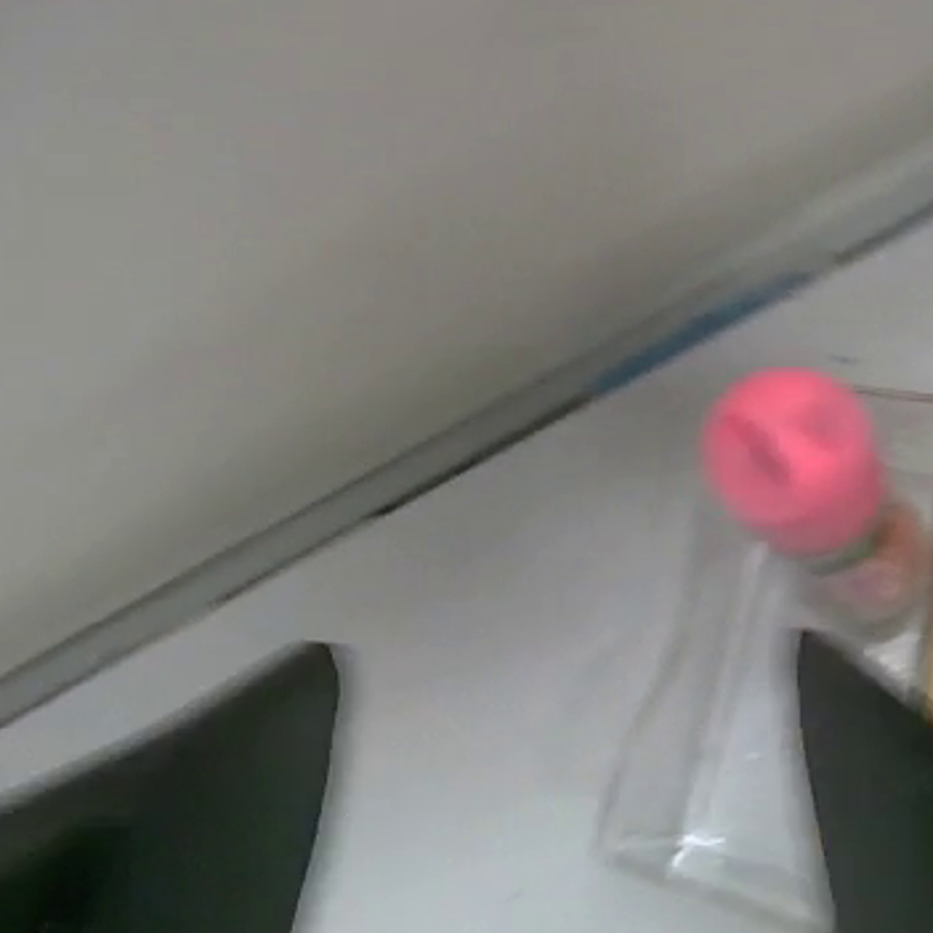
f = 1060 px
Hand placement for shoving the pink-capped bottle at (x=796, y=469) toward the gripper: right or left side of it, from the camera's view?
right
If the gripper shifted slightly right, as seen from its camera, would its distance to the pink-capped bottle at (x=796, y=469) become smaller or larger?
smaller
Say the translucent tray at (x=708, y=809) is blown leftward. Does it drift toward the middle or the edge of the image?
the middle
